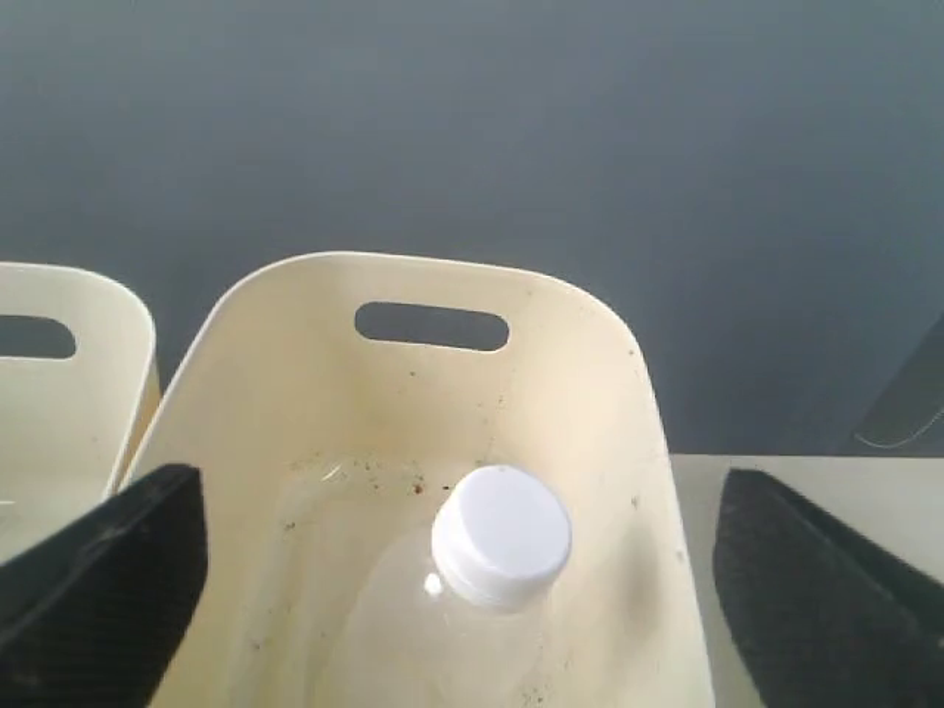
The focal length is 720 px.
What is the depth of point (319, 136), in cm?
63.1
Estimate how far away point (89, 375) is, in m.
0.333
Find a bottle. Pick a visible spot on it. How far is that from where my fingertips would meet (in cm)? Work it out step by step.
Where the fingertips would meet: pixel (466, 516), depth ≈ 12.0 cm
Bottle: pixel (444, 620), depth ≈ 34.7 cm
Forward = object depth - fingertip depth = 34.7 - 12.0 = 22.7 cm
Right of the fingertips ≈ -1.1 cm
Down from the fingertips ≈ 10.9 cm
Straight-line distance = √(forward² + right² + down²) = √(22.7² + (-1.1)² + 10.9²) = 25.2 cm
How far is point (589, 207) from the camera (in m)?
0.689
